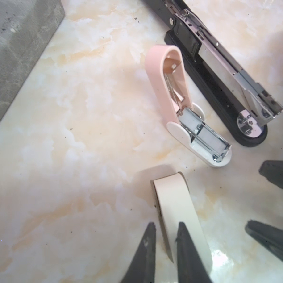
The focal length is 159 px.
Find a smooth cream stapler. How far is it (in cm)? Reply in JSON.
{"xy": [174, 200], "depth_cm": 11.0}
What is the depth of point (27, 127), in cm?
14.6
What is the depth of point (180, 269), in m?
0.074
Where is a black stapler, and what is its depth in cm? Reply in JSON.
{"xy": [221, 58], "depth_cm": 15.2}
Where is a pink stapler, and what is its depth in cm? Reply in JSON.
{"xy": [165, 80], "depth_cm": 10.3}
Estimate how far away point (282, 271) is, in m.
0.137
